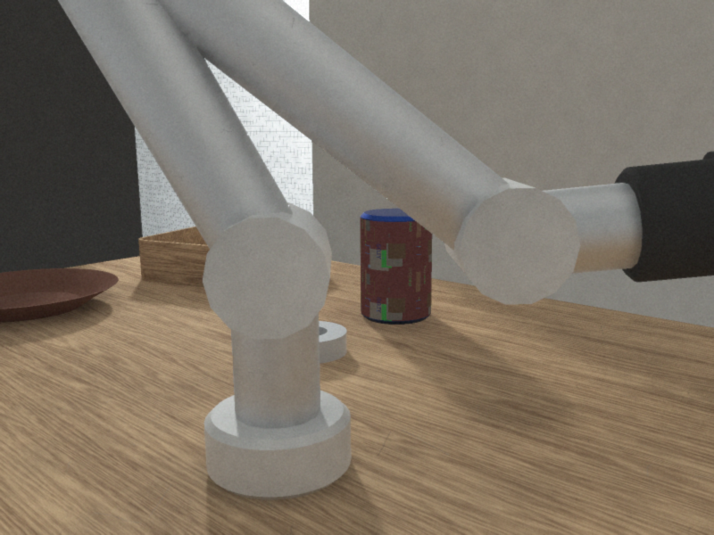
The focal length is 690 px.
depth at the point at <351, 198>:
1.281 m
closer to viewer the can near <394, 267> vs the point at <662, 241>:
the point at <662, 241>
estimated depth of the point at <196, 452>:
0.428 m
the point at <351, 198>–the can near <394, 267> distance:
0.616 m
